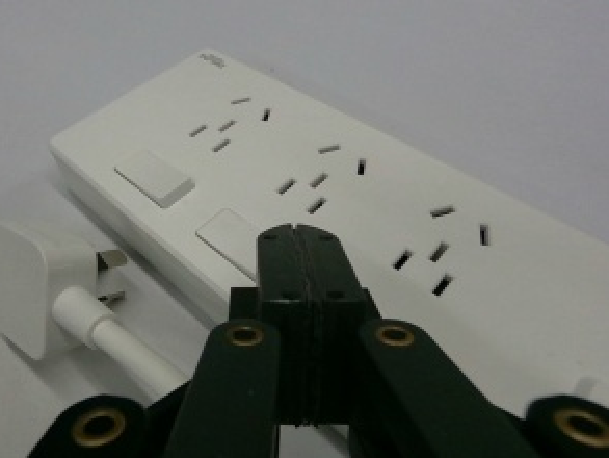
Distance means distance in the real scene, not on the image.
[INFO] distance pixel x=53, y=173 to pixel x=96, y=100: 5 cm
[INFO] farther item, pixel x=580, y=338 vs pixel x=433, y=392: pixel x=580, y=338
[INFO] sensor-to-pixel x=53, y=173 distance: 18 cm
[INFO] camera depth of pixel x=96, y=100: 22 cm
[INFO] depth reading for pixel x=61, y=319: 11 cm
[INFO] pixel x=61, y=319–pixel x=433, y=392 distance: 10 cm
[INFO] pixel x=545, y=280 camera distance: 13 cm
